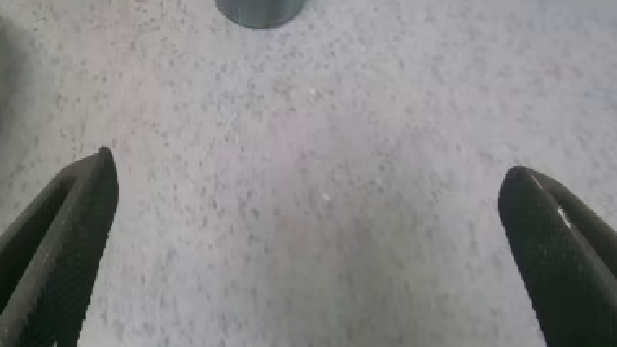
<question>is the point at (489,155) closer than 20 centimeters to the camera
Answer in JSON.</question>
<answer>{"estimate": false}</answer>
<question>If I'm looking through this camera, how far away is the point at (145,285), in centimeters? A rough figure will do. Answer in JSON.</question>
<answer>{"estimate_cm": 31}</answer>
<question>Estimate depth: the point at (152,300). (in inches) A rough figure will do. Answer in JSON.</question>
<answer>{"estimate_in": 12}</answer>
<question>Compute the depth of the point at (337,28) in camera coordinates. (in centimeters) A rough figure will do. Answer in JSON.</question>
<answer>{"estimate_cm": 41}</answer>
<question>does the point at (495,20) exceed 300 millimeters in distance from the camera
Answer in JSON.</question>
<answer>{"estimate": true}</answer>
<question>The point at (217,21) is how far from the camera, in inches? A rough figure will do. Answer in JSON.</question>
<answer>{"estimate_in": 16}</answer>
